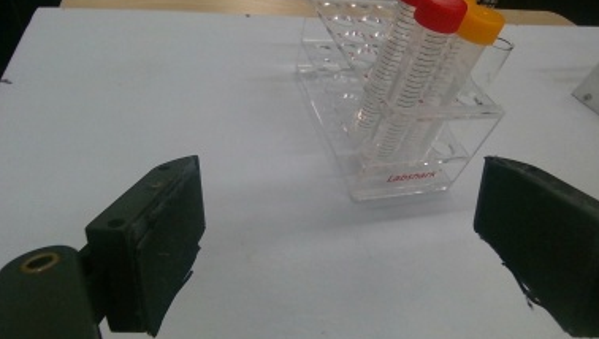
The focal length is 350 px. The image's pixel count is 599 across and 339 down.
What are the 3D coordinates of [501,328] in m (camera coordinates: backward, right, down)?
(-0.184, 0.110, 0.086)

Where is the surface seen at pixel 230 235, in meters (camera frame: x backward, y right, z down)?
(-0.198, -0.039, 0.038)

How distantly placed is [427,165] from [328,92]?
12.3cm

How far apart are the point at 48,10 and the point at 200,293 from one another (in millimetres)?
331

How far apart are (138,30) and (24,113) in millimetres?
138

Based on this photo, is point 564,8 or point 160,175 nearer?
point 160,175

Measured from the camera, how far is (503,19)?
6.29 inches

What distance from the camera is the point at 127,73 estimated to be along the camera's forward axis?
0.28 meters

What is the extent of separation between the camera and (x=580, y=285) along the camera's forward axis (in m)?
0.07

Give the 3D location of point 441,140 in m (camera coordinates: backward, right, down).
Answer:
(-0.205, 0.085, -0.018)

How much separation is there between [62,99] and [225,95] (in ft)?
0.39

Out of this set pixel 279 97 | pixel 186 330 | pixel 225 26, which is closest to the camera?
pixel 186 330

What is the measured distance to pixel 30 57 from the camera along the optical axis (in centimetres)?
27.9

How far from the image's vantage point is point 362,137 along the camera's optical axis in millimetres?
205

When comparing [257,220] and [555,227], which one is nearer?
[555,227]

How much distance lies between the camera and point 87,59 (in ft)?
0.95

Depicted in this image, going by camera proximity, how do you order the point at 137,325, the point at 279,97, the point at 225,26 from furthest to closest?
the point at 225,26
the point at 279,97
the point at 137,325

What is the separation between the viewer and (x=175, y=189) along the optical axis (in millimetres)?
78

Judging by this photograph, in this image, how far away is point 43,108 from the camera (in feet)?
0.80

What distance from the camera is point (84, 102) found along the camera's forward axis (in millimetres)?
254

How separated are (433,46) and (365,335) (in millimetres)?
144

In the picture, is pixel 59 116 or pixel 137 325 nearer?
pixel 137 325

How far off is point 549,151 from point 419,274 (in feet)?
0.66
